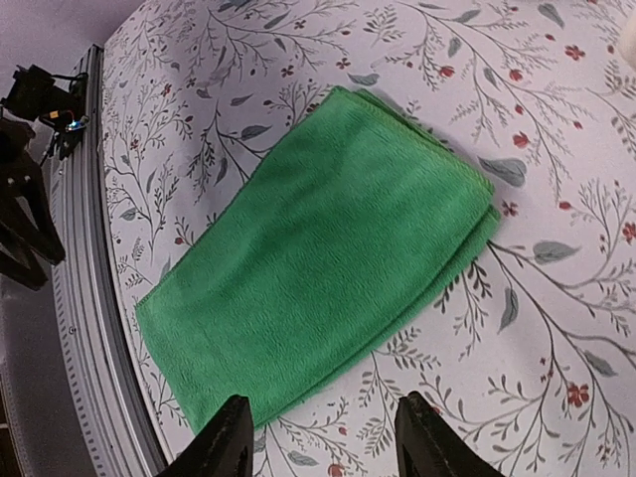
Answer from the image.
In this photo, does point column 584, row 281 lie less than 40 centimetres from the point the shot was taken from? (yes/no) yes
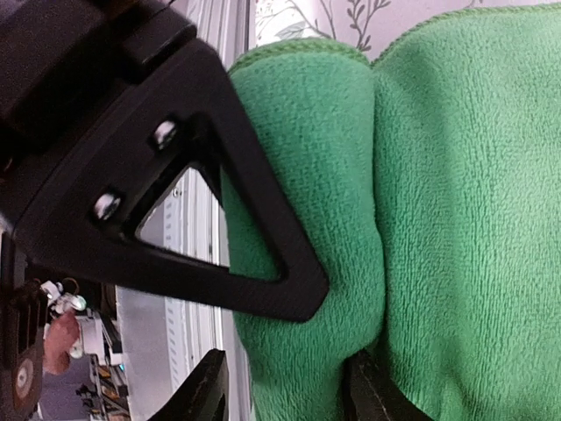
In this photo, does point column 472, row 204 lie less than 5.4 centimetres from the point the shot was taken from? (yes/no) no
